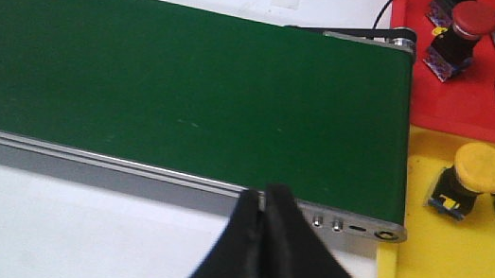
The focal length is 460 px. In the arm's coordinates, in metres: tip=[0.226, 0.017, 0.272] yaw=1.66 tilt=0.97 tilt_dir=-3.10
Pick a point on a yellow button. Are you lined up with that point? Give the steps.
Yellow button: at (482, 168)
Where the gripper would land if lowered straight down: below the picture
Gap right in the picture ~ 0.160 m
Gap up in the picture ~ 0.104 m
Picture right, in the arm's axes = (cos(yaw), sin(yaw)) = (cos(1.66), sin(1.66)) = (-0.089, 0.996)
Picture up, in the arm's axes = (-sin(yaw), cos(yaw)) = (-0.996, -0.089)
Move = gap right * picture right + gap up * picture up = 0.160 * (-0.089, 0.996) + 0.104 * (-0.996, -0.089) = (-0.118, 0.150) m
New position = tip + move = (0.226, 0.017) + (-0.118, 0.150) = (0.108, 0.167) m
Length of the move = sqrt((-0.118)**2 + 0.150**2) = 0.191 m
Lined up (within 0.02 m)? 0.191 >= 0.02, so no
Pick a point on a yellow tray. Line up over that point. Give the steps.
Yellow tray: at (475, 275)
Where the gripper would land if lowered straight down: below the picture
Gap right in the picture ~ 0.173 m
Gap up in the picture ~ 0.053 m
Picture right, in the arm's axes = (cos(yaw), sin(yaw)) = (cos(1.66), sin(1.66)) = (-0.089, 0.996)
Picture up, in the arm's axes = (-sin(yaw), cos(yaw)) = (-0.996, -0.089)
Move = gap right * picture right + gap up * picture up = 0.173 * (-0.089, 0.996) + 0.053 * (-0.996, -0.089) = (-0.068, 0.168) m
New position = tip + move = (0.226, 0.017) + (-0.068, 0.168) = (0.158, 0.185) m
Length of the move = sqrt((-0.068)**2 + 0.168**2) = 0.181 m
Lined up before the move (within 0.02 m)? 0.181 >= 0.02, so no
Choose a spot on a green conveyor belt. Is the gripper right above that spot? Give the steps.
Green conveyor belt: at (248, 103)
Where the gripper would land if lowered straight down: below the picture
Gap right in the picture ~ -0.004 m
Gap up in the picture ~ 0.159 m
Picture right, in the arm's axes = (cos(yaw), sin(yaw)) = (cos(1.66), sin(1.66)) = (-0.089, 0.996)
Picture up, in the arm's axes = (-sin(yaw), cos(yaw)) = (-0.996, -0.089)
Move = gap right * picture right + gap up * picture up = -0.004 * (-0.089, 0.996) + 0.159 * (-0.996, -0.089) = (-0.158, -0.018) m
New position = tip + move = (0.226, 0.017) + (-0.158, -0.018) = (0.068, -0.001) m
Length of the move = sqrt((-0.158)**2 + (-0.018)**2) = 0.159 m
Lined up (within 0.02 m)? 0.159 >= 0.02, so no
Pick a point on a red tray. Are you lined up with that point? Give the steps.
Red tray: at (458, 107)
Where the gripper would land if lowered straight down: below the picture
Gap right in the picture ~ 0.196 m
Gap up in the picture ~ 0.203 m
Picture right, in the arm's axes = (cos(yaw), sin(yaw)) = (cos(1.66), sin(1.66)) = (-0.089, 0.996)
Picture up, in the arm's axes = (-sin(yaw), cos(yaw)) = (-0.996, -0.089)
Move = gap right * picture right + gap up * picture up = 0.196 * (-0.089, 0.996) + 0.203 * (-0.996, -0.089) = (-0.220, 0.177) m
New position = tip + move = (0.226, 0.017) + (-0.220, 0.177) = (0.006, 0.194) m
Length of the move = sqrt((-0.220)**2 + 0.177**2) = 0.282 m
Lined up (within 0.02 m)? 0.282 >= 0.02, so no
